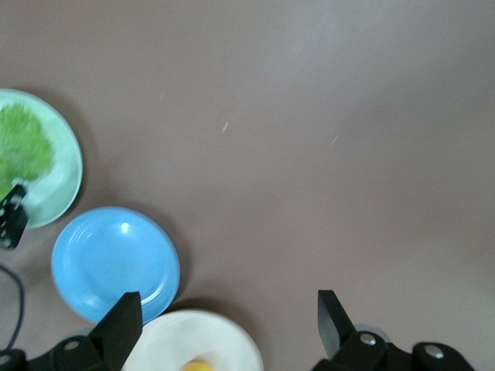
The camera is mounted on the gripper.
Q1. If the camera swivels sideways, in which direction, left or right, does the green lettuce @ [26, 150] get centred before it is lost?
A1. left

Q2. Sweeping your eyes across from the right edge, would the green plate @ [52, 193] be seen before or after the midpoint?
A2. after

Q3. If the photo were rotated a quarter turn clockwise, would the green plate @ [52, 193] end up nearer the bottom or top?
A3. top

